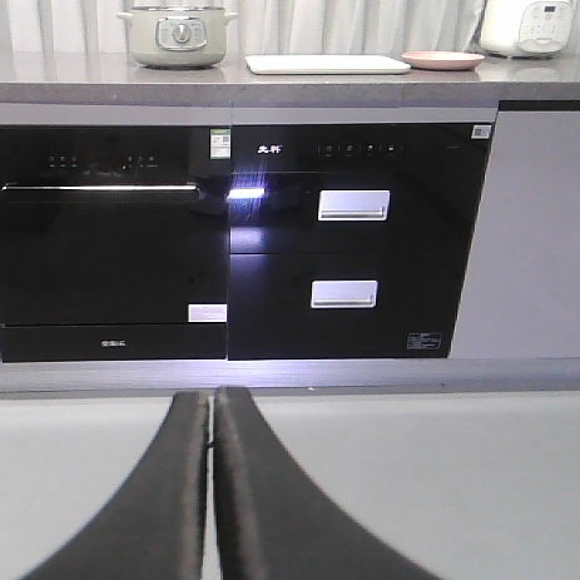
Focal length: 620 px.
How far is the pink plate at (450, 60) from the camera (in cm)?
142.8
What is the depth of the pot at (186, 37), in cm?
150.8
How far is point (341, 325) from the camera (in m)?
1.602
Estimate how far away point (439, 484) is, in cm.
137.9
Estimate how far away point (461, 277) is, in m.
1.551
